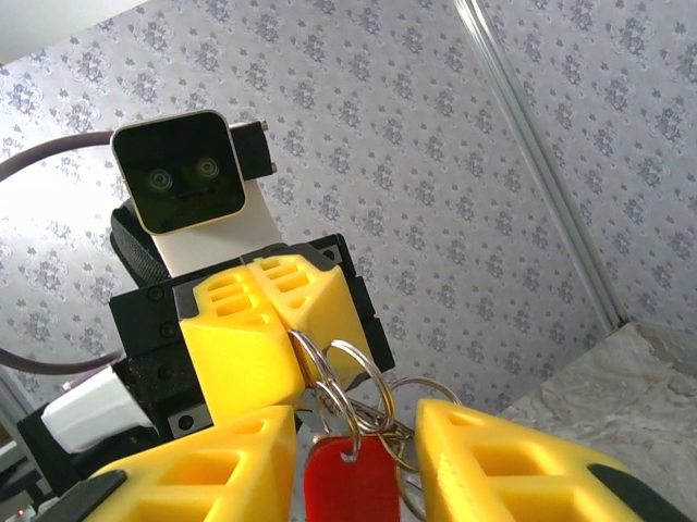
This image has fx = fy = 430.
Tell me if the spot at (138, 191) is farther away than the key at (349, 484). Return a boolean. true
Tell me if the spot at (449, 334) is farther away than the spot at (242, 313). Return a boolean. true
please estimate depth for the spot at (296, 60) Somewhere near 75.2 cm.
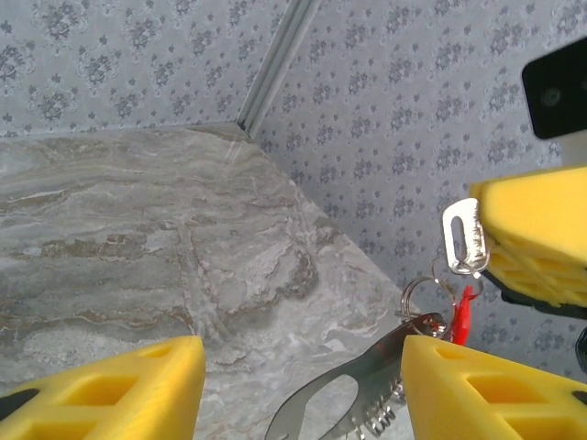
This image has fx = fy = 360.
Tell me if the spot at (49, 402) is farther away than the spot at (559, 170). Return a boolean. false
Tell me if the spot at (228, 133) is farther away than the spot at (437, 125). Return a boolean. true
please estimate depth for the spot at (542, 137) Somewhere near 18.2 cm.
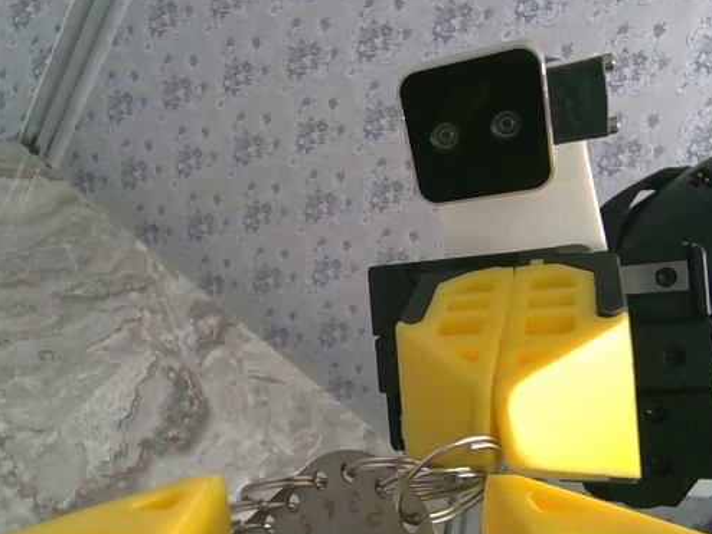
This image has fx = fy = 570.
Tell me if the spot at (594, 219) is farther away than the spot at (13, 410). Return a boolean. false
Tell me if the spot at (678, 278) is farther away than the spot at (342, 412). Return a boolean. false
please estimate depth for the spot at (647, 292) Somewhere near 17.2 cm.
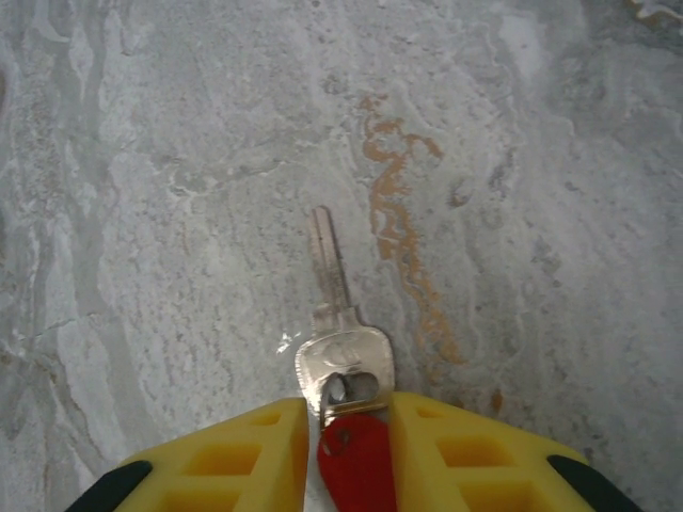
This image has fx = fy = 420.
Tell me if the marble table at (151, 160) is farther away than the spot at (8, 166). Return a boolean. false
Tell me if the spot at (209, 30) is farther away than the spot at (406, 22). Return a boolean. true
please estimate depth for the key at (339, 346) Somewhere near 10.5 cm.
